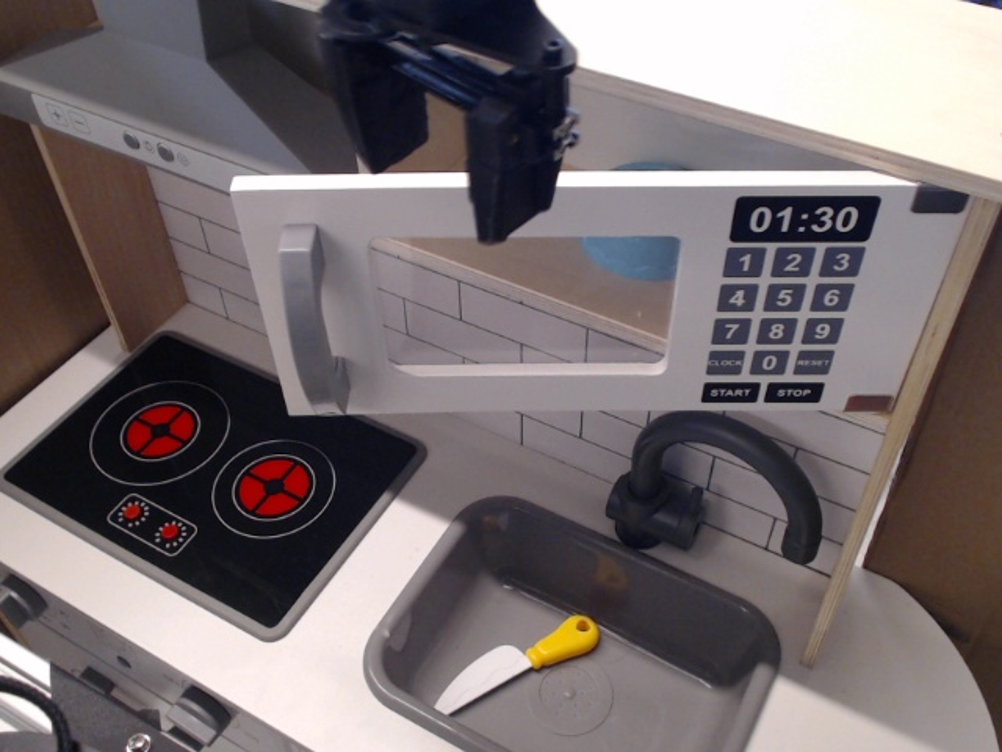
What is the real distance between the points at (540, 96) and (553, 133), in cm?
1.0
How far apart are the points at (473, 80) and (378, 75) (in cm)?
4.6
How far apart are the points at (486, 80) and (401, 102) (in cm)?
5.5
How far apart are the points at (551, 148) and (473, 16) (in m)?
0.041
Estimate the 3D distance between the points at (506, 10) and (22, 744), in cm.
24.0
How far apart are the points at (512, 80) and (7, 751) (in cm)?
22.8
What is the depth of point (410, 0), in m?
0.249
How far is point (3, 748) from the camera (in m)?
0.261
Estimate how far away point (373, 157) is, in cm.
31.6
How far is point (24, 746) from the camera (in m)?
0.262
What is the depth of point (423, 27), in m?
0.252
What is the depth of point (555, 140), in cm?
25.2
